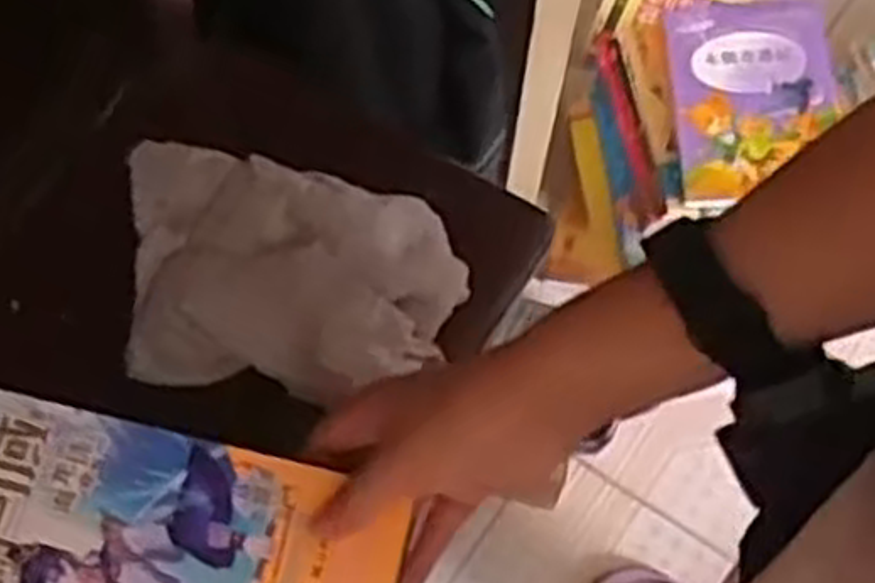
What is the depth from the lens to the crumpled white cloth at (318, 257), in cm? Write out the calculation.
Opposite edges: (133, 272), (469, 272)
Actual size across the line of sight ≈ 18.3 cm
Size in pixels = 469 - 133 = 336 px
Focal length ≈ 1190 px
Distance = focal length * actual size / size in pixels = 1190 * 18.3 / 336 = 64.8 cm
